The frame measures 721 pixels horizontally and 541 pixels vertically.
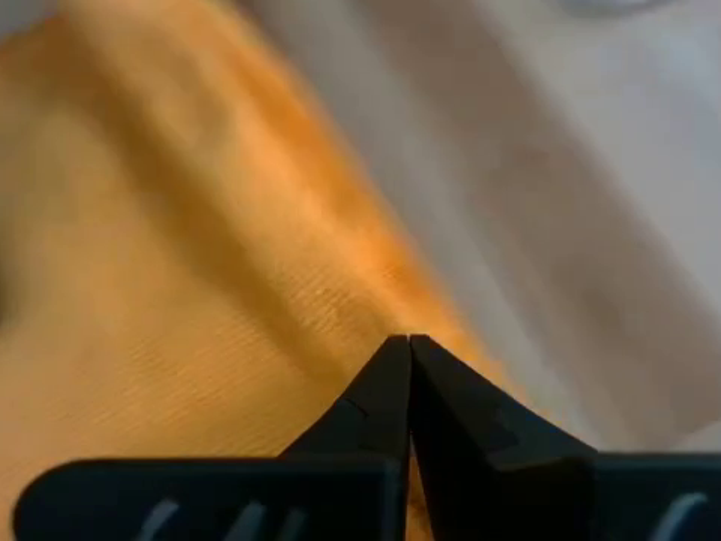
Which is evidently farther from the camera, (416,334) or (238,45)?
(238,45)

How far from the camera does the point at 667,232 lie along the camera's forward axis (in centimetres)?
12.7

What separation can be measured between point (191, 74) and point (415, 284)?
0.085 m

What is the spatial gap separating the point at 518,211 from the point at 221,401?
92 millimetres

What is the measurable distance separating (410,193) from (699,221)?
0.252 ft

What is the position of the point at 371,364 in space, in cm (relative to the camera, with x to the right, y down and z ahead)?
(0.2, 1.7, 8.8)

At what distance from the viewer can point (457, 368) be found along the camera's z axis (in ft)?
0.281

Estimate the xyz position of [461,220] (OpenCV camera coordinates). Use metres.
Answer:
(0.028, -0.014, 0.133)

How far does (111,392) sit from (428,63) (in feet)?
0.434

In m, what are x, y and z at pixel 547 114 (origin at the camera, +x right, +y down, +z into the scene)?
(0.056, -0.046, 0.144)

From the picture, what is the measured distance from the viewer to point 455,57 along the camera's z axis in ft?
0.511

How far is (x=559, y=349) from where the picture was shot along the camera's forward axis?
0.118 meters

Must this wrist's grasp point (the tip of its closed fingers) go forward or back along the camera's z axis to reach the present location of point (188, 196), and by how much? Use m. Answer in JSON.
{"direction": "forward", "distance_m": 0.021}

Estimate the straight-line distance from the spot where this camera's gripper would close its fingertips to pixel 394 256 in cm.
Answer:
2.7

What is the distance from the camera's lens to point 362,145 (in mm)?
146

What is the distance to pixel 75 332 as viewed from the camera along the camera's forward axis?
0.419ft

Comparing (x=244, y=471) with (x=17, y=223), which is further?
(x=17, y=223)

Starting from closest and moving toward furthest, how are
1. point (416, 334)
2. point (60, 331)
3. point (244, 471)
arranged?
point (244, 471)
point (416, 334)
point (60, 331)

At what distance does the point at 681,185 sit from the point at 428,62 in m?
0.083

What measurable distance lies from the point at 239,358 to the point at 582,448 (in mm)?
83

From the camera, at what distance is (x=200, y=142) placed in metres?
0.131

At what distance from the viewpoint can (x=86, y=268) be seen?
133 millimetres

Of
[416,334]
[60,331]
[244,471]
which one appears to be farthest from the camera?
[60,331]

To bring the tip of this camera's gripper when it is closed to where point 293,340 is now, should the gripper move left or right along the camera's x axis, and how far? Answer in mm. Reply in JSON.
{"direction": "left", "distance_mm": 29}

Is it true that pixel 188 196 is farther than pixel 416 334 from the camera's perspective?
Yes

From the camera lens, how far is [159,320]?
0.415ft

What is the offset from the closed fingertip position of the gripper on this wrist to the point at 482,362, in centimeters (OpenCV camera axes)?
(1.6, 0.3, 0.6)
